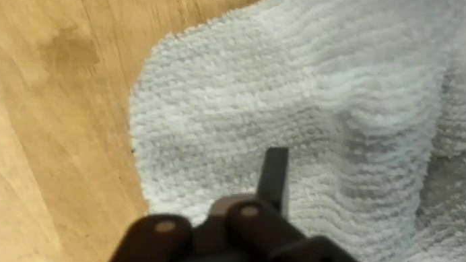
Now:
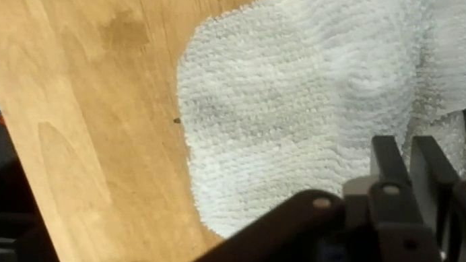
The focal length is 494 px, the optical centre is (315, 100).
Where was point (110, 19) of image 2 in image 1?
[52, 36]
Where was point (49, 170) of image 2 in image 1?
out of view
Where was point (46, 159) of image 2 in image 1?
out of view
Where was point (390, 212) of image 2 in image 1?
on the gripper
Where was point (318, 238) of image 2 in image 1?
on the gripper
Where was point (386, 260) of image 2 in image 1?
on the gripper
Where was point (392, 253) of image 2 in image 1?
on the gripper
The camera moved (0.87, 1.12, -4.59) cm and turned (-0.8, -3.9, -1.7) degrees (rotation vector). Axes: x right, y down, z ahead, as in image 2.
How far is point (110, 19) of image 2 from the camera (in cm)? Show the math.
Match in image 1: (52, 36)
Lens distortion: small
With the camera's turn undone = (52, 36) rotated by (0.8, 3.9, 1.7) degrees = (95, 24)
Disparity in x = 95 - 110 = -15 px
Pixels from centre = 95 - 315 = -220 px
Depth = (focal length * move right - pixels from centre * move ahead) / disparity = (494 * 0.87 - (-220) * (-4.59)) / (-15) = (429.78 - 1009.8) / (-15) = -580.02 / (-15) = 38.7 cm
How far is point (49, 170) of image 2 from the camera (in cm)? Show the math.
Match in image 1: out of view, so can't triangulate
Depth by eye ~ 42.9 cm
